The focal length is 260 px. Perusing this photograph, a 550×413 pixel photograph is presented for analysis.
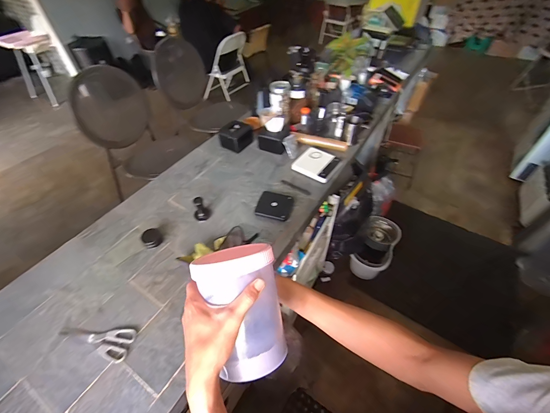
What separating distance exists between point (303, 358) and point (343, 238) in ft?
2.330

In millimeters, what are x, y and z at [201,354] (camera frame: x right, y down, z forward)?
(-90, 181, 322)

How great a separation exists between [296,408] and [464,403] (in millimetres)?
1268

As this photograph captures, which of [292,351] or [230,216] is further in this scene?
[292,351]

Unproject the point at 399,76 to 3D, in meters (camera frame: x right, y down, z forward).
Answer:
(0.897, -0.933, 1.889)

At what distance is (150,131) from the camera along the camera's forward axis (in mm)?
1809

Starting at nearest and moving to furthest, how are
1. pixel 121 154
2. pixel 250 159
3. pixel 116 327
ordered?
pixel 116 327, pixel 250 159, pixel 121 154

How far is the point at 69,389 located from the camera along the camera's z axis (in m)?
0.615

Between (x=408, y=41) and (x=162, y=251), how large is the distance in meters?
2.468

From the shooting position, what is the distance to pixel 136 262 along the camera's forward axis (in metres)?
0.844

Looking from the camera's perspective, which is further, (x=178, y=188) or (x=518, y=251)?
(x=518, y=251)

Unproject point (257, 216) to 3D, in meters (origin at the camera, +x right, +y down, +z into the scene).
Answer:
(-0.064, 0.037, 0.961)

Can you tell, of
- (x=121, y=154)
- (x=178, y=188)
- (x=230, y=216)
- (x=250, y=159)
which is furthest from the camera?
(x=121, y=154)

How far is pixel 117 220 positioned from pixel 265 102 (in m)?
0.858

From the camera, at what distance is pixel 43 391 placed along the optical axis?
2.001ft

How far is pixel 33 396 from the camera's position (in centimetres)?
60.5

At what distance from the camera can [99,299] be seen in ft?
2.512

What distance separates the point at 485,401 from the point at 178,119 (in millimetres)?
1969

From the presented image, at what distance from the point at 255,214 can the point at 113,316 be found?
0.524 meters

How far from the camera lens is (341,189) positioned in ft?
5.298

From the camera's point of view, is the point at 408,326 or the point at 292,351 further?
the point at 408,326

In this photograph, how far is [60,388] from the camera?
61.5 cm

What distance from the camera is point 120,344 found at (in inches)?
26.52
